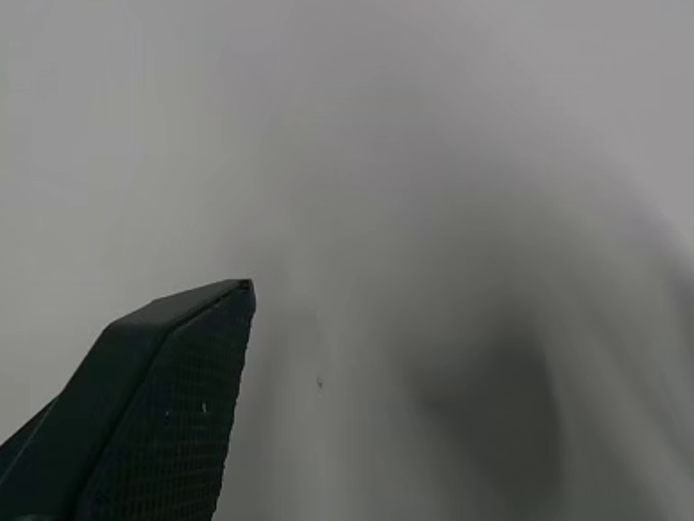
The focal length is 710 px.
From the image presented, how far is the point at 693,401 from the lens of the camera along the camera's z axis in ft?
0.37

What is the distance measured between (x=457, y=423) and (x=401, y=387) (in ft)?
0.04

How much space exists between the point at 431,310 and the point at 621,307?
0.111ft

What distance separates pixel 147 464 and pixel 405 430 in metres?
0.06

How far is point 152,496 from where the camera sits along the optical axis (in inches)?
2.78

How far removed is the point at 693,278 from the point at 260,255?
81mm

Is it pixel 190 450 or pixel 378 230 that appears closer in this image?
pixel 190 450

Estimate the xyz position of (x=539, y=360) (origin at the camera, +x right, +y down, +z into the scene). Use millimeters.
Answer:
(33, 17, 120)

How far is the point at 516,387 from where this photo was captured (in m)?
0.12

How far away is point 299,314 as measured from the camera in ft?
0.43

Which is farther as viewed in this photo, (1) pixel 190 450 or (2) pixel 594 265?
(2) pixel 594 265

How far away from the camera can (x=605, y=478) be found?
10.9cm

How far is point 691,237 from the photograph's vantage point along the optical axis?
4.96 inches

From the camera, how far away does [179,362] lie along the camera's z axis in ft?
0.26

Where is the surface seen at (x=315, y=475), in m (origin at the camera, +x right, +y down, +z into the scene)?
(-0.005, 0.035, 0.116)

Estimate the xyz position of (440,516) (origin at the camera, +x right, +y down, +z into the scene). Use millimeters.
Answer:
(15, 40, 110)

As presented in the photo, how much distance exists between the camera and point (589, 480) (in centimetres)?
10.9

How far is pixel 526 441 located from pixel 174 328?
6.4 centimetres

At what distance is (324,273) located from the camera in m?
0.13
